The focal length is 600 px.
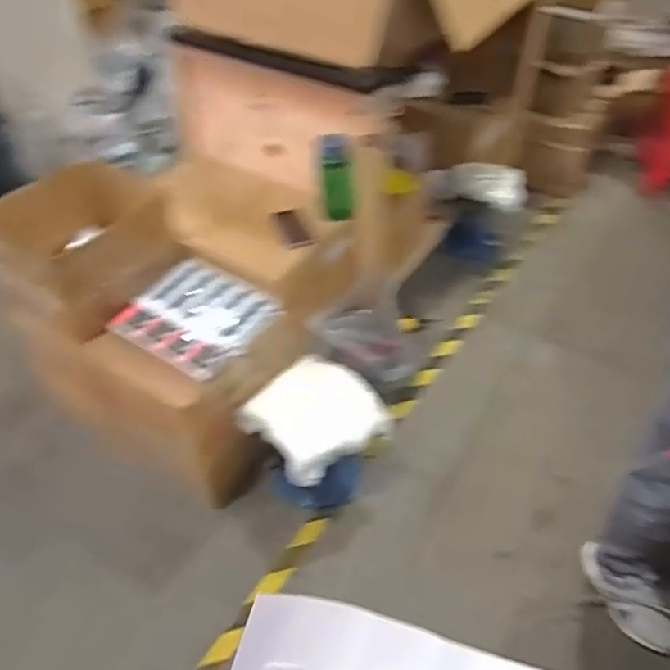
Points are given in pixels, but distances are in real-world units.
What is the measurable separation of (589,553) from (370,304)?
860mm

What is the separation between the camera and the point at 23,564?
1.681 meters

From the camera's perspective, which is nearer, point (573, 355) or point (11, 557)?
point (11, 557)

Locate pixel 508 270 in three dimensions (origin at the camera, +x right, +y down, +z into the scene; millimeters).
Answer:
(694, -254, 2397)

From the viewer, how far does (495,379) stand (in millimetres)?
2102

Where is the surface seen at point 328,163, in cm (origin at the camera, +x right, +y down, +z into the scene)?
(-1.3, -44.1, 157.7)

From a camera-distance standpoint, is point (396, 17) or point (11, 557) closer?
point (396, 17)

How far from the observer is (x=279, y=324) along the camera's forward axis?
5.264ft

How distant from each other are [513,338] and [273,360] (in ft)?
3.345

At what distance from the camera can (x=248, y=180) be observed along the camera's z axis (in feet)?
5.545

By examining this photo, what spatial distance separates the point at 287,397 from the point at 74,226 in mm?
753

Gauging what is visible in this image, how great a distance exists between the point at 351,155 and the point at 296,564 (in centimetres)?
103.2

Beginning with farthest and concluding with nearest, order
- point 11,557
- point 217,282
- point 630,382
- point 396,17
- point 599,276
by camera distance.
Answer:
point 599,276
point 630,382
point 11,557
point 217,282
point 396,17

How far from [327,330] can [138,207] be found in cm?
57.9

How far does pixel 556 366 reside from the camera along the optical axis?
213.5 centimetres

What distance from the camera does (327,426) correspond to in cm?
143.4

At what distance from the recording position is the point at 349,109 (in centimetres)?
150.4

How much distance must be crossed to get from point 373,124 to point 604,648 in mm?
1315

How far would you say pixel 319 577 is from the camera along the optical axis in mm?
1432

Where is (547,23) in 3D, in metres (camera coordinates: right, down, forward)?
(0.893, -1.299, 2.548)

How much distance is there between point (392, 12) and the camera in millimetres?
1333

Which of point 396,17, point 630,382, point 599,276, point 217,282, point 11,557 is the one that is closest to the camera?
point 396,17
